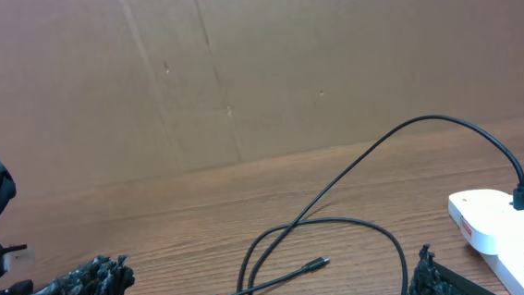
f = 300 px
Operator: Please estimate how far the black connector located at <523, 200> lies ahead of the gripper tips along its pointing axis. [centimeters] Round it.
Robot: Around 15 cm to go.
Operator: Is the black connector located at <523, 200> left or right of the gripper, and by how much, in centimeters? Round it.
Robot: Should be 22 cm to the right.
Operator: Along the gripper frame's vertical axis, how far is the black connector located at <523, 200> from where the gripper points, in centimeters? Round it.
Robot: It's 7 cm down in the gripper's frame.
